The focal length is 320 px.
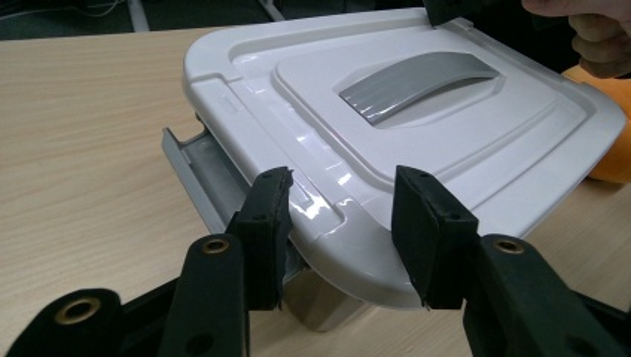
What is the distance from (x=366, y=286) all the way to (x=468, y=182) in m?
0.092

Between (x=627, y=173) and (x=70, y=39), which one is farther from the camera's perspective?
(x=70, y=39)

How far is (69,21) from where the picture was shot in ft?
4.978

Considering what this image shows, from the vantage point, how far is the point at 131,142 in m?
0.288

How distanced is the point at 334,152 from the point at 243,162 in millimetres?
49

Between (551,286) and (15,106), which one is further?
(15,106)

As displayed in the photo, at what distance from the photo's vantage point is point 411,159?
0.520 ft

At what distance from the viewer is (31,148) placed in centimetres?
26.3

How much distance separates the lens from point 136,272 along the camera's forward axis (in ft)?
0.704

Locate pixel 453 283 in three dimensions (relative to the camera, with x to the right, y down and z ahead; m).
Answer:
(0.033, 0.025, 0.077)

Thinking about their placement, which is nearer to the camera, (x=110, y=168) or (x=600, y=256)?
(x=110, y=168)

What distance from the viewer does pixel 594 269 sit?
0.293 m

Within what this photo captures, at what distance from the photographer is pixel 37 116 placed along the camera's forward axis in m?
0.287

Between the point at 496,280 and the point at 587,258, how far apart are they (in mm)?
332

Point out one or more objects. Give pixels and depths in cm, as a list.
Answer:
- lid [415,104]: 18.5 cm

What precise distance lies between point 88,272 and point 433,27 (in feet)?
1.008

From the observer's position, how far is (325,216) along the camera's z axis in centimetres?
10.5

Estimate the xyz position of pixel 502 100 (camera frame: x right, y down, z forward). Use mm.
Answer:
(121, -50, 206)
